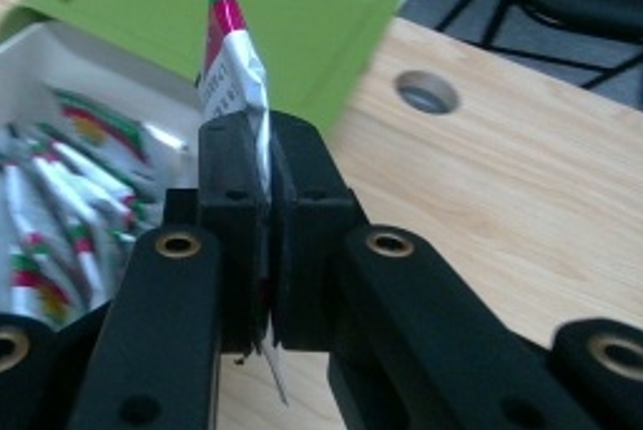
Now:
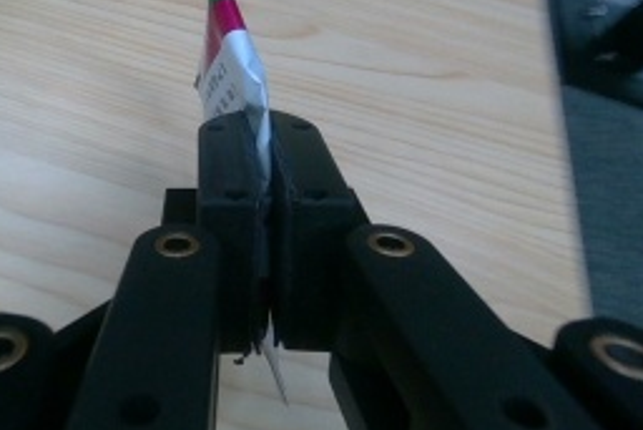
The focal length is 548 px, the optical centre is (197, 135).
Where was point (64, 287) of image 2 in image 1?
out of view
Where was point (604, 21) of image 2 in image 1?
out of view
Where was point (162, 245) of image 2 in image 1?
on the gripper
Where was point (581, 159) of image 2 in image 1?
out of view
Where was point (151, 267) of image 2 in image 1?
on the gripper
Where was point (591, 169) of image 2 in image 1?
out of view
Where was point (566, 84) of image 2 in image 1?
out of view
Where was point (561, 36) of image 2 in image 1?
out of view
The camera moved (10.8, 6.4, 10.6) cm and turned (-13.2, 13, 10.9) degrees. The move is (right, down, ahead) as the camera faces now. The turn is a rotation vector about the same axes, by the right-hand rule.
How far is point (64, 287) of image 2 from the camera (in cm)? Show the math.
Match in image 1: out of view, so can't triangulate
Depth by eye ≈ 15.9 cm
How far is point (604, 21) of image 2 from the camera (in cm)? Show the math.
Match in image 1: out of view, so can't triangulate
Depth by eye ≈ 132.1 cm
